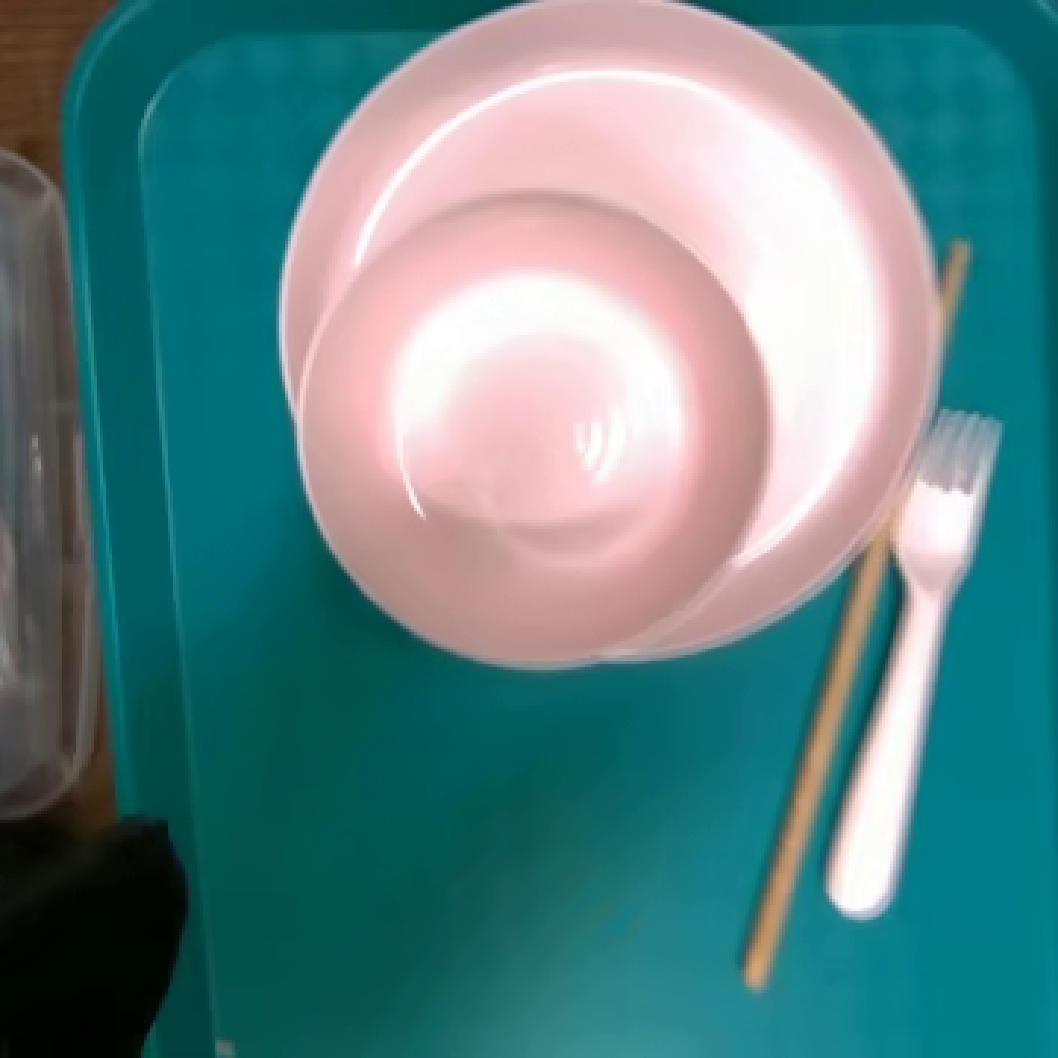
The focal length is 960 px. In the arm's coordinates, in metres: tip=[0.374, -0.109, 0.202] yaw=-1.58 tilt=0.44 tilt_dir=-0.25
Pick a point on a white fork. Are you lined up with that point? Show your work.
White fork: at (936, 539)
Where the gripper would land: (566, 640)
Error right in the image ≈ 0.114 m
Error up in the image ≈ 0.028 m
Image right, in the arm's axes = (cos(yaw), sin(yaw)) = (cos(-1.58), sin(-1.58)) = (-0.009, -1.000)
Image up, in the arm's axes = (-sin(yaw), cos(yaw)) = (1.000, -0.009)
Move = error right × image right + error up × image up = 0.114 × (-0.009, -1.000) + 0.028 × (1.000, -0.009) = (0.027, -0.114) m
Target = tip + move = (0.374, -0.109) + (0.027, -0.114) = (0.401, -0.223) m
Distance to move = √(0.027² + (-0.114)²) = 0.117 m
Lined up (within 0.02 m)? 0.117 ≥ 0.02, so no
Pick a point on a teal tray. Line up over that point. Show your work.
Teal tray: at (477, 836)
Where the gripper would land: (566, 640)
Error right in the image ≈ -0.025 m
Error up in the image ≈ -0.065 m
Image right, in the arm's axes = (cos(yaw), sin(yaw)) = (cos(-1.58), sin(-1.58)) = (-0.009, -1.000)
Image up, in the arm's axes = (-sin(yaw), cos(yaw)) = (1.000, -0.009)
Move = error right × image right + error up × image up = -0.025 × (-0.009, -1.000) + (-0.065) × (1.000, -0.009) = (-0.065, 0.026) m
Target = tip + move = (0.374, -0.109) + (-0.065, 0.026) = (0.309, -0.083) m
Distance to move = √((-0.065)² + 0.026²) = 0.070 m
Already lined up (within 0.02 m)? 0.070 ≥ 0.02, so no
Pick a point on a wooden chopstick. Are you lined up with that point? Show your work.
Wooden chopstick: at (868, 577)
Where the gripper would land: (566, 640)
Error right in the image ≈ 0.094 m
Error up in the image ≈ 0.016 m
Image right, in the arm's axes = (cos(yaw), sin(yaw)) = (cos(-1.58), sin(-1.58)) = (-0.009, -1.000)
Image up, in the arm's axes = (-sin(yaw), cos(yaw)) = (1.000, -0.009)
Move = error right × image right + error up × image up = 0.094 × (-0.009, -1.000) + 0.016 × (1.000, -0.009) = (0.015, -0.094) m
Target = tip + move = (0.374, -0.109) + (0.015, -0.094) = (0.389, -0.203) m
Distance to move = √(0.015² + (-0.094)²) = 0.095 m
Lined up (within 0.02 m)? 0.095 ≥ 0.02, so no
